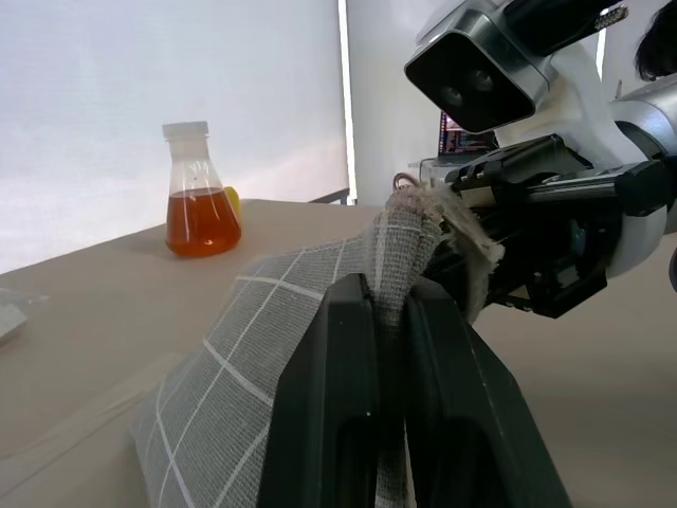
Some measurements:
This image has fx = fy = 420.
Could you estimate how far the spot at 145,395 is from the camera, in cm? About 27cm.
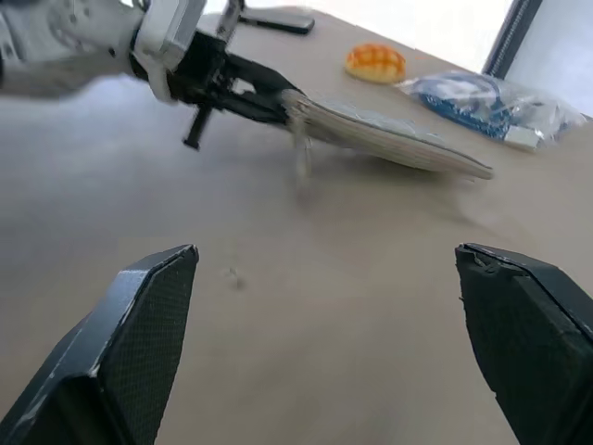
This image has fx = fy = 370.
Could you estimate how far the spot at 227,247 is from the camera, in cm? About 27cm.
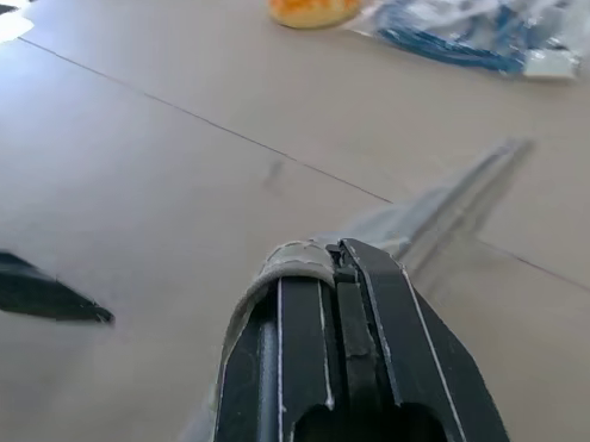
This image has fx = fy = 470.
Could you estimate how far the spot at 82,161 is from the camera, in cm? About 38cm.
